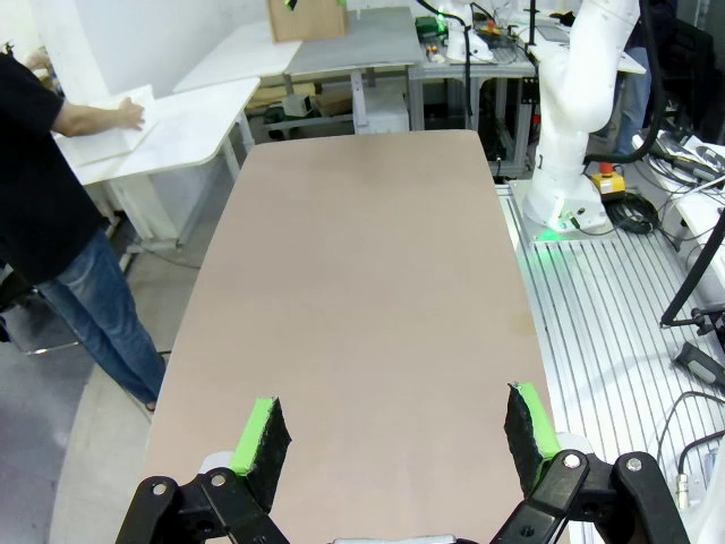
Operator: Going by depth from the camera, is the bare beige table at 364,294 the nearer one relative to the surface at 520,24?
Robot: yes
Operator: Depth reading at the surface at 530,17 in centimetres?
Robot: 169.1 centimeters
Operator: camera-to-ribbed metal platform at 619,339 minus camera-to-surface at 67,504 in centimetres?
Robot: -56.7 centimeters
